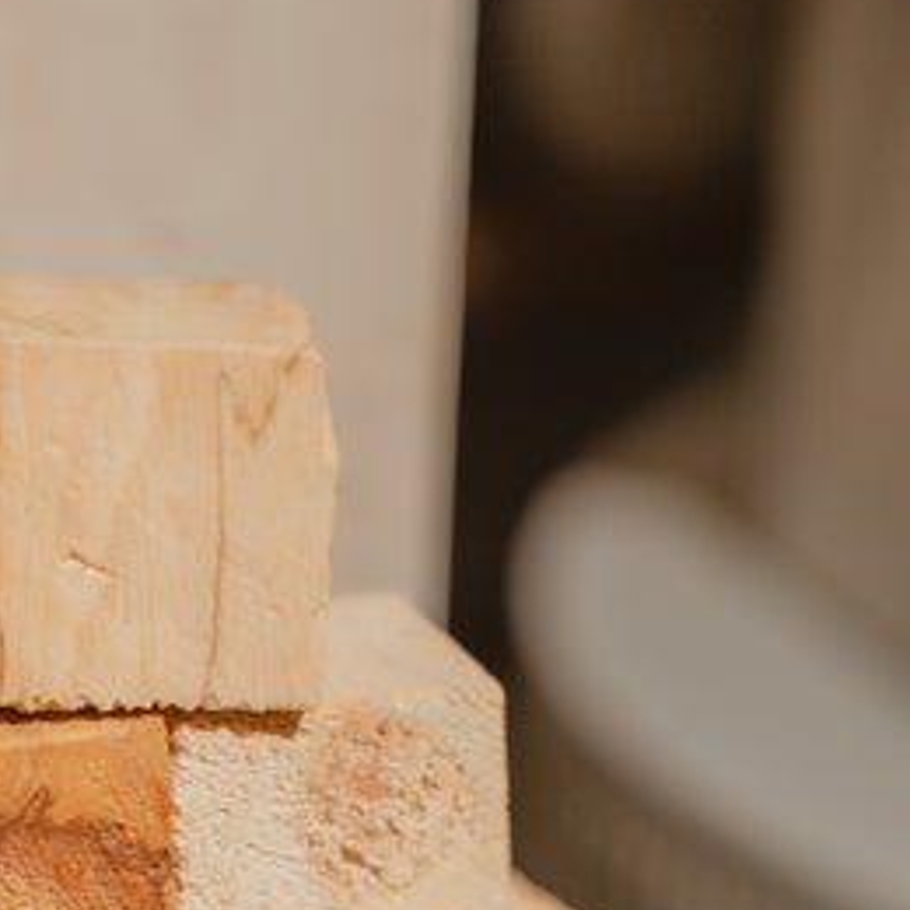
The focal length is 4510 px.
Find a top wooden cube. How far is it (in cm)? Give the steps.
Location: (138, 498)
Endpoints: (120, 285), (155, 708)
Size in pixels = √((155 - 120)² + (708 - 285)²) = 424 px
Real size ≈ 4.2 cm
Depth = focal length × real size / size in pixels = 4510 × 4.2 / 424 = 44.7 cm
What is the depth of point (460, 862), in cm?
47.4
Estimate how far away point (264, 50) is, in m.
0.576
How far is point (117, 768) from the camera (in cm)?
45.8
